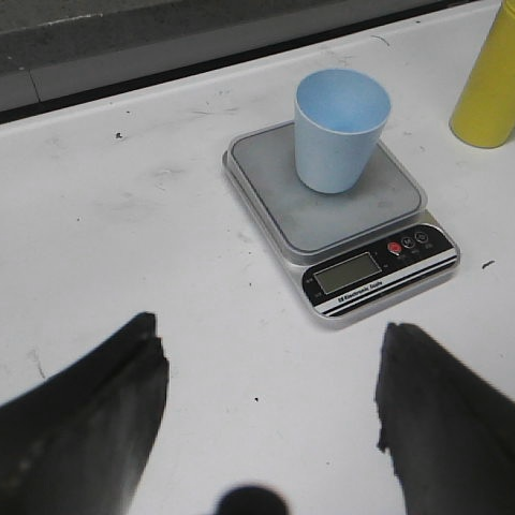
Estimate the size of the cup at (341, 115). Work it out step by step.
True span: about 10.0 cm
Opposite edges: (338, 192), (344, 69)
Span in pixels = sqrt((344 - 338)^2 + (192 - 69)^2) = 123 px
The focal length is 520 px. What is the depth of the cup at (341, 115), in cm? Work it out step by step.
Distance = focal length * true span / span in pixels = 520 * 10.0 / 123 = 42.3 cm
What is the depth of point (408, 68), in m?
0.641
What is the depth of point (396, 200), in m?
0.462
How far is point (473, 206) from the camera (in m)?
0.515
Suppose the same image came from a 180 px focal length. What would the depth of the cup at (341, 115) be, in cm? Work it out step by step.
Distance = focal length * true span / span in pixels = 180 * 10.0 / 123 = 14.6 cm
